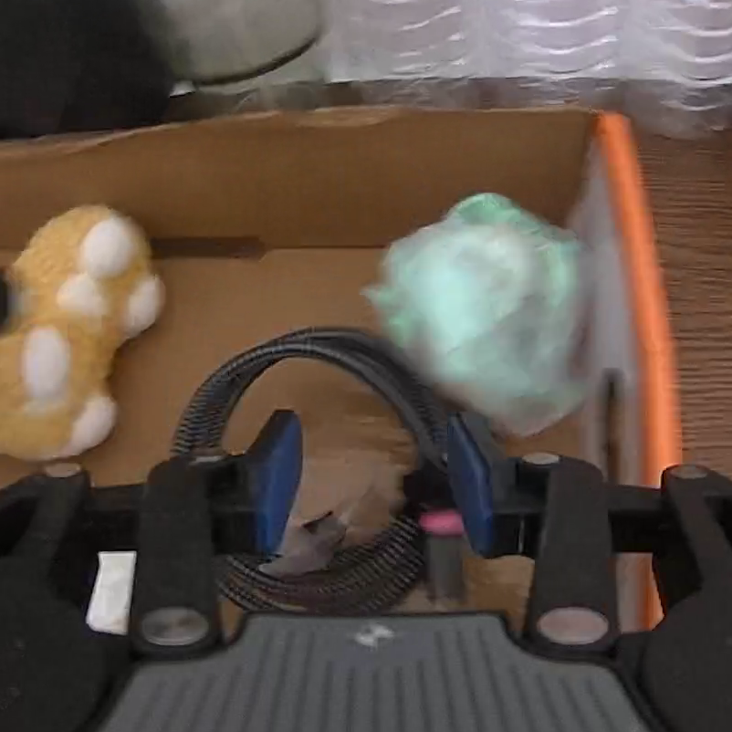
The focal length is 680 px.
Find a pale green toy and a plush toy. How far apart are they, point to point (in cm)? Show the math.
Pale green toy: at (483, 294), depth ≈ 18.1 cm
Plush toy: at (26, 392), depth ≈ 19.7 cm
Offset in the image plane ≈ 14.6 cm
Depth offset = 19.7 - 18.1 = 1.6 cm
Distance = sqrt(offset in the image plane^2 + depth offset^2) = sqrt(14.6^2 + 1.6^2) = 14.7 cm
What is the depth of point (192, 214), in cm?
26.5
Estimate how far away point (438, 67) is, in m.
0.28
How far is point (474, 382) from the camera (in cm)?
18.1
